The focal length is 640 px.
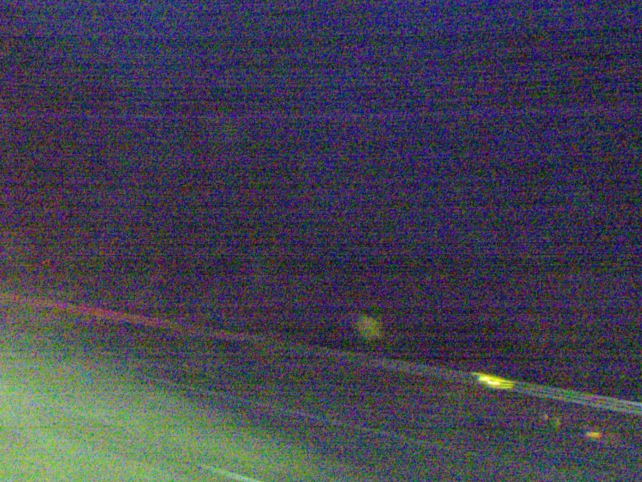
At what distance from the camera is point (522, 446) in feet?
34.0

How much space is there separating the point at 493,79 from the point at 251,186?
28.4 meters

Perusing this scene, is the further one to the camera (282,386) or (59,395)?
(282,386)

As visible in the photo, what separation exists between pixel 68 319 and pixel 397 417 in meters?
16.9

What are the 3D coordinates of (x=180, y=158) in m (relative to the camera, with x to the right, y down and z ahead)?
(-5.80, -3.31, 26.11)

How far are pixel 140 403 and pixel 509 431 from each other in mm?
6916

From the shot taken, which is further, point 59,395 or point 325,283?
point 325,283

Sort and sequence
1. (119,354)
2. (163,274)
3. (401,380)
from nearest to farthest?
(119,354) → (401,380) → (163,274)

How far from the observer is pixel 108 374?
10.1 metres

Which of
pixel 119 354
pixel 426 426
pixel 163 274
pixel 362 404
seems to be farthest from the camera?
pixel 163 274

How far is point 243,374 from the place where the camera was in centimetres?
1486

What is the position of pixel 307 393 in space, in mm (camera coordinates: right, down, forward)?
(-268, 2742, 11861)

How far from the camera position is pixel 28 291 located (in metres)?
38.0

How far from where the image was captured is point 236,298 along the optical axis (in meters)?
32.6

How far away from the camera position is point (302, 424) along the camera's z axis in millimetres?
8638

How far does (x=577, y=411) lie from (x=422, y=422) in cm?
809

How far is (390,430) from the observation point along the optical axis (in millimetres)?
8977

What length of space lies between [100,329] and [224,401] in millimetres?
15546

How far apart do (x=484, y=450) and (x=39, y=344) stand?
10299 millimetres

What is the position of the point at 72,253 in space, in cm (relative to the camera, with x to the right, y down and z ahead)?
(-1437, 64, 3520)

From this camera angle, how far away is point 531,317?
1071 inches

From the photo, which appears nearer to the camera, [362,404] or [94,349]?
[362,404]

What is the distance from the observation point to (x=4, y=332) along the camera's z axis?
14.9m
